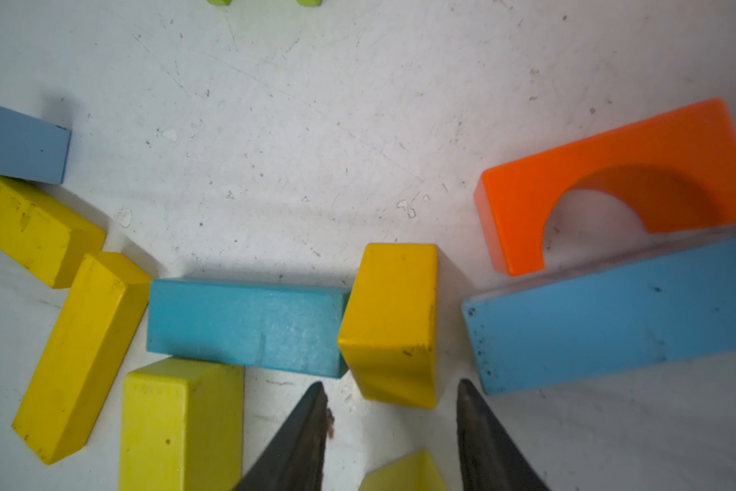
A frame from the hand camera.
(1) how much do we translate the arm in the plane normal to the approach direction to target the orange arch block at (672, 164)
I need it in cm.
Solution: 7.2 cm right; 7.0 cm up
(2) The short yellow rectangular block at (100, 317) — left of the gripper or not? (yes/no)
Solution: yes
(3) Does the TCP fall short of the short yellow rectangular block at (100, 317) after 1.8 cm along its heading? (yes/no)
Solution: yes
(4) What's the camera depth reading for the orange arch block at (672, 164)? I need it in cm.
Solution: 7.3 cm
